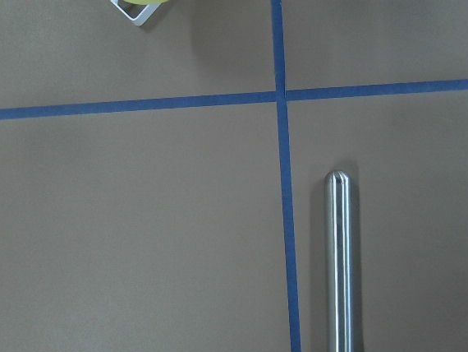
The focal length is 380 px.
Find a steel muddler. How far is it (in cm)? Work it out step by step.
Location: (339, 271)
Opposite edges: (327, 282), (353, 282)
Apparent size = 353 - 327 = 26 px
True size ≈ 2.5 cm
Depth = focal length × true size / apparent size = 380 × 2.5 / 26 = 36.5 cm
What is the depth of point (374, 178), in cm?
36.4
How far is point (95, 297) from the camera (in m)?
0.375
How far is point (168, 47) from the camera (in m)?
0.357
